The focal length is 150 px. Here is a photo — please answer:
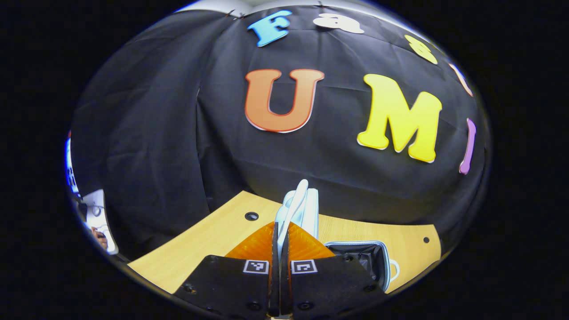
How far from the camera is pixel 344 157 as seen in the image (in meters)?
0.419

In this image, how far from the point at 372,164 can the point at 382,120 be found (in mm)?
162

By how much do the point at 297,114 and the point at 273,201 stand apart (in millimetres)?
399

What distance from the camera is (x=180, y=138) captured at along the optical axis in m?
0.510

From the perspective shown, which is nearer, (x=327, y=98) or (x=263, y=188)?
(x=327, y=98)

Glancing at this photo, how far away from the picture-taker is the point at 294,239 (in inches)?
4.03

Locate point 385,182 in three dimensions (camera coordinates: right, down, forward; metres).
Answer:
(0.343, 0.078, 0.384)

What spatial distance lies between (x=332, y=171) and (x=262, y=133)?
29.1 centimetres

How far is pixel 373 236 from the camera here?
0.378 metres

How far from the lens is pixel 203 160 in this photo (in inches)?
23.95

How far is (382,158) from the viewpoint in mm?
372

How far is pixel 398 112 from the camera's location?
0.309m

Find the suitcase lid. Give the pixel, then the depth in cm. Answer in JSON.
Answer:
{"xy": [312, 209], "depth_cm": 16.7}

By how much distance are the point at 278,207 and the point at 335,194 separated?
0.233 metres

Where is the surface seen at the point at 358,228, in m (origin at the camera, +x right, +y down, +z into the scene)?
(0.284, 0.289, 0.425)

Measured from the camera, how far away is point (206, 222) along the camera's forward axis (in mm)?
383

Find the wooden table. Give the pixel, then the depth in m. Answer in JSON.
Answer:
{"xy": [209, 240], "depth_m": 0.309}

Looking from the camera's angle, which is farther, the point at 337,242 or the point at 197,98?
the point at 197,98
